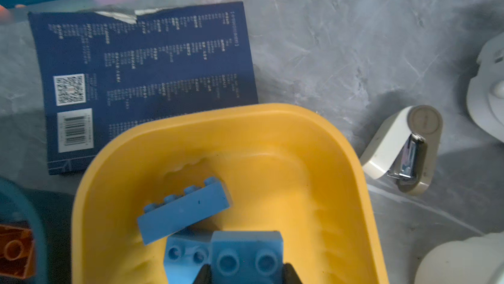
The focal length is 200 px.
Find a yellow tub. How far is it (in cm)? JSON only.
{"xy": [220, 118], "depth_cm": 11.8}
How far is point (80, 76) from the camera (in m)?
0.179
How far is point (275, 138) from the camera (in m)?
0.155
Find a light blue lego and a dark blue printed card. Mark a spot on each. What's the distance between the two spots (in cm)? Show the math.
Light blue lego: at (245, 250), depth ~ 8.3 cm
Dark blue printed card: at (142, 65), depth ~ 18.2 cm
Difference across the image ~ 14.8 cm
Depth difference = 18.2 - 8.3 = 9.9 cm
Total distance = sqrt(difference across the image**2 + depth difference**2) = sqrt(14.8**2 + 9.9**2) = 17.8 cm
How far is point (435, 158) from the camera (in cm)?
15.7
